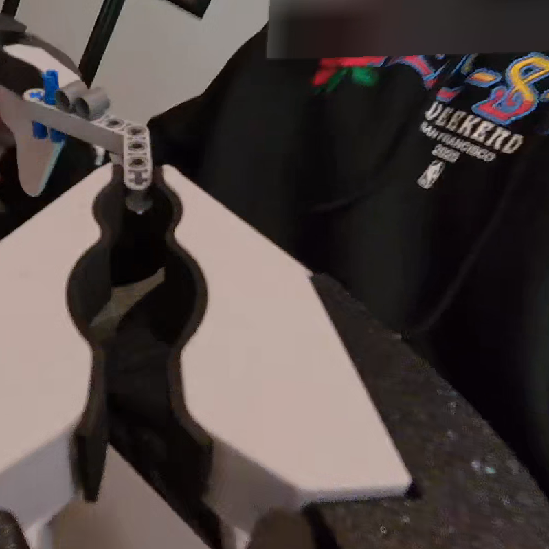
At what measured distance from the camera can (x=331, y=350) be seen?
8.8cm

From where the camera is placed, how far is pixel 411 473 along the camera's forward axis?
74 mm

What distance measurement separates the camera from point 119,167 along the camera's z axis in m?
0.122

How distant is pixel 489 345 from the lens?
30.5cm

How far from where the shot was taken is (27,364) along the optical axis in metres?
0.074

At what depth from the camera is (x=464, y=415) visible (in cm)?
8.3
